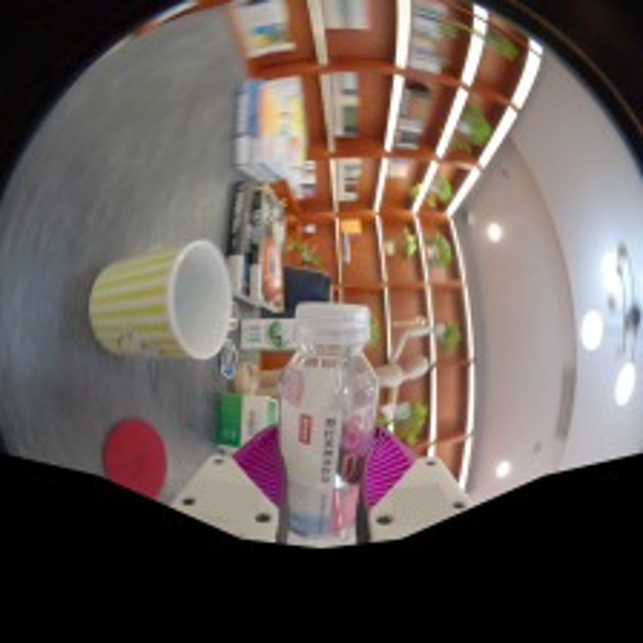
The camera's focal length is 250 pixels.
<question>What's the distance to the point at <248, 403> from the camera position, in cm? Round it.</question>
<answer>32 cm</answer>
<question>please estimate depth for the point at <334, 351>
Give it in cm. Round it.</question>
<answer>10 cm</answer>
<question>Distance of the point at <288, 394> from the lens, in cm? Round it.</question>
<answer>10 cm</answer>
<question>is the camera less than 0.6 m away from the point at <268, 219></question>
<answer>yes</answer>
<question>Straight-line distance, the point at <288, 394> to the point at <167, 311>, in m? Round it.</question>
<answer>0.07 m</answer>
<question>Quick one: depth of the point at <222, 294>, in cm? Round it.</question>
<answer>18 cm</answer>
